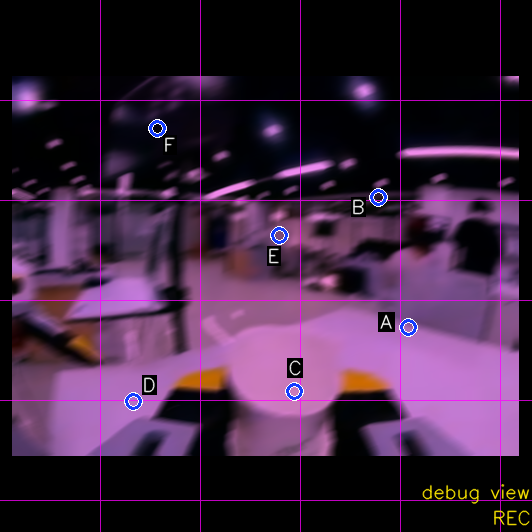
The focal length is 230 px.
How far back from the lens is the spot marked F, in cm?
~50.3 centimeters
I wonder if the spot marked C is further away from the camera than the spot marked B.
No
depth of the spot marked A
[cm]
~81.5 centimeters
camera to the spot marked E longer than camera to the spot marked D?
Yes
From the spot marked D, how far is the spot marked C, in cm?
~45.3 centimeters
